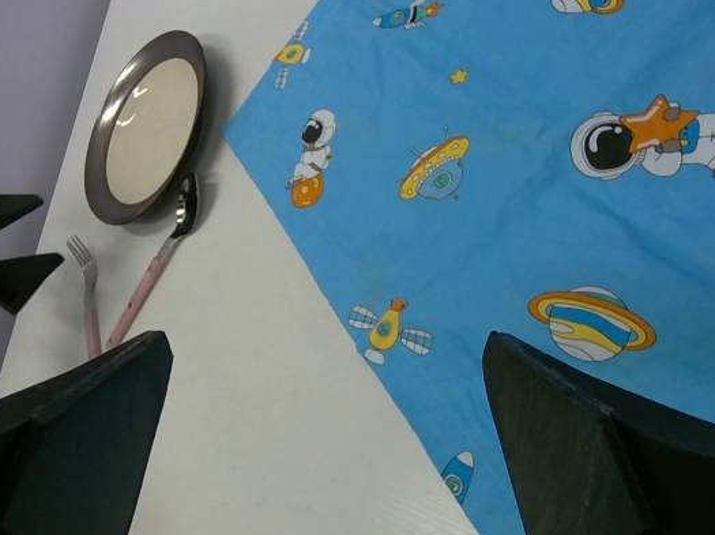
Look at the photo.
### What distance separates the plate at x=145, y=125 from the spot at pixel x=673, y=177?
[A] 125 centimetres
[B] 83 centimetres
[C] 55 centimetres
[C] 55 centimetres

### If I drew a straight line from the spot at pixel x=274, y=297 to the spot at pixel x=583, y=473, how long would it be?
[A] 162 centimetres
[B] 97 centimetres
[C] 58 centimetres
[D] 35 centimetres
[D] 35 centimetres

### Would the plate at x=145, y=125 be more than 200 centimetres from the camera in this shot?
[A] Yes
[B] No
[B] No

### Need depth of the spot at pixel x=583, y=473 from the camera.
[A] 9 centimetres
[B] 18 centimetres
[A] 9 centimetres

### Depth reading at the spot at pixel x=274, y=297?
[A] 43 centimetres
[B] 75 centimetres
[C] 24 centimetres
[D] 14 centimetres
[A] 43 centimetres

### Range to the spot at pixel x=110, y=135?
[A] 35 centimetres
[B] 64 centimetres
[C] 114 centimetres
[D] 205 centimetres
[B] 64 centimetres

